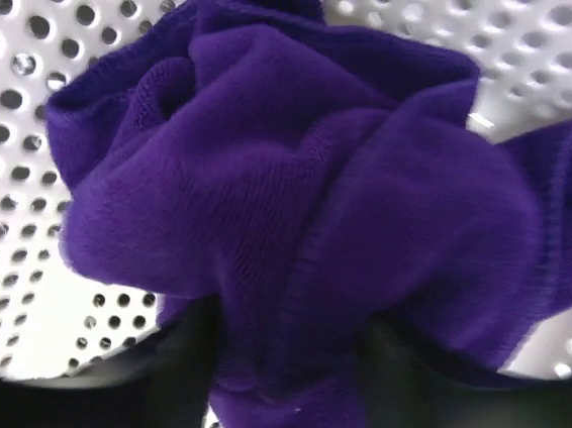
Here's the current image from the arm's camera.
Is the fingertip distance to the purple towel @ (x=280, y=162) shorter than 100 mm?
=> Yes
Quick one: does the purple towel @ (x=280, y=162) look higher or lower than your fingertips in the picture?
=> Higher
